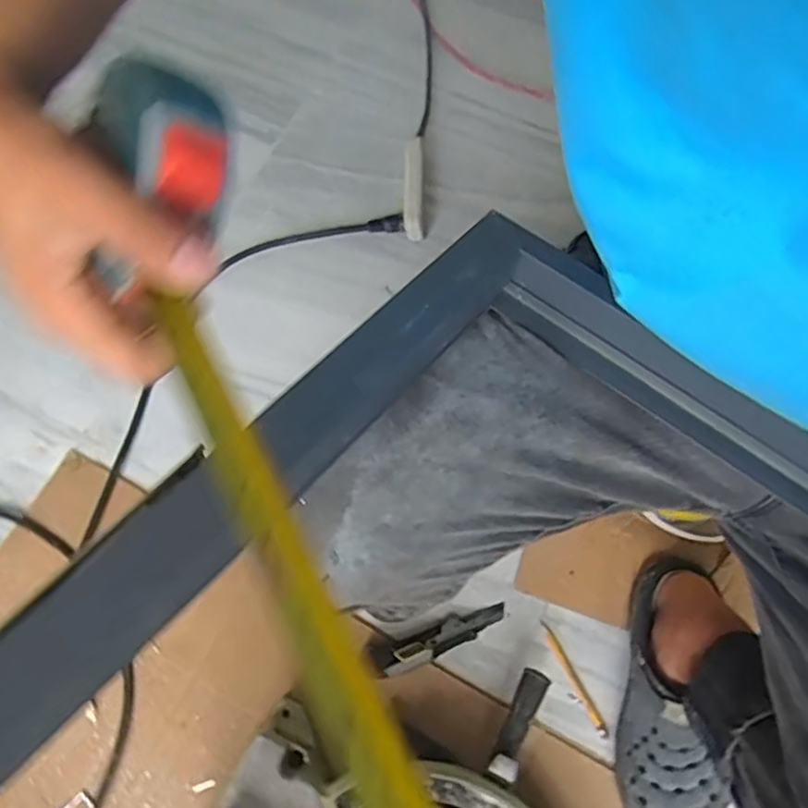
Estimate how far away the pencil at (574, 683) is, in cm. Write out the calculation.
Opposite edges: (540, 620), (606, 737)
Physical size parallel to the image plane ≈ 14.7 cm
Size in pixels = √((606 − 540)² + (737 − 620)²) = 134 px
Focal length ≈ 660 px
Depth = focal length × physical size / size in pixels = 660 × 14.7 / 134 = 72.4 cm
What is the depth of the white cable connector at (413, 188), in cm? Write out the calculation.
Opposite edges: (413, 138), (414, 242)
Physical size parallel to the image plane ≈ 14.2 cm
Size in pixels = √((414 − 413)² + (242 − 138)²) = 104 px
Depth = focal length × physical size / size in pixels = 660 × 14.2 / 104 = 90.1 cm
